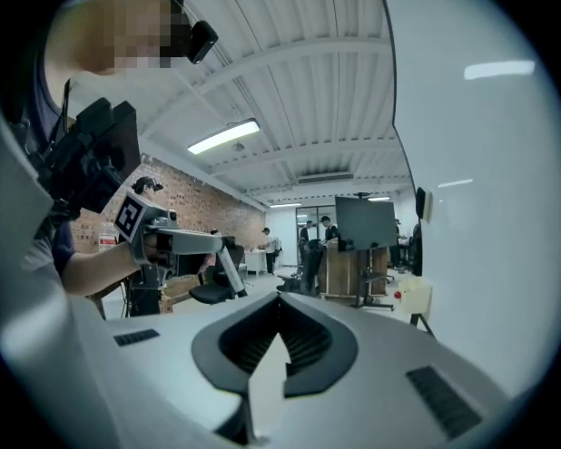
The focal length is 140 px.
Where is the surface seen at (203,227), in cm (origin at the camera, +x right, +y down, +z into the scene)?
(-169.4, 6.5, 279.1)

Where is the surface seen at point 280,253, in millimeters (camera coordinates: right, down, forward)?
(-17, 1060, 4921)

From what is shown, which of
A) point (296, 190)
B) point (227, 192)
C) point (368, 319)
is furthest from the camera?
point (296, 190)

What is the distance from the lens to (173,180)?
6.768 feet

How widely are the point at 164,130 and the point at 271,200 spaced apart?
366.3 cm

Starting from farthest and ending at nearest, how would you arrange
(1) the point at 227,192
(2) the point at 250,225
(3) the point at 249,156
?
(2) the point at 250,225
(1) the point at 227,192
(3) the point at 249,156

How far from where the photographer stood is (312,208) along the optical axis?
15.208ft

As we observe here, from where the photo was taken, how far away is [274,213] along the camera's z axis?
5021 mm

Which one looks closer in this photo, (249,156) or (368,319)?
(368,319)

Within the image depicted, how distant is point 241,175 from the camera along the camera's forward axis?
350.1 cm

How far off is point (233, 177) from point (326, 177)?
246.6cm

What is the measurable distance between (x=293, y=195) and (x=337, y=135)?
259.2 cm

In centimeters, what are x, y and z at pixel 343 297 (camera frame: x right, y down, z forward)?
(109.4, 126.6, 210.6)

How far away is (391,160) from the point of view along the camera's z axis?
260.6 centimetres

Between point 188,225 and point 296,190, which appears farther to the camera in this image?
point 296,190

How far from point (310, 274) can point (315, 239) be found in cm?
47.6

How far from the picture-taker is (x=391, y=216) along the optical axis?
186.1 centimetres

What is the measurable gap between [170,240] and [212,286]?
185.9 cm

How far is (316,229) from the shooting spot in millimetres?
4672

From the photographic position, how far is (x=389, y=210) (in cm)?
186.1

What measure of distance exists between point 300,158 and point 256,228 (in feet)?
10.61

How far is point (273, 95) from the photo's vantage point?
1339 mm

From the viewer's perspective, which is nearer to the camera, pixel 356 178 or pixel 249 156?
pixel 249 156
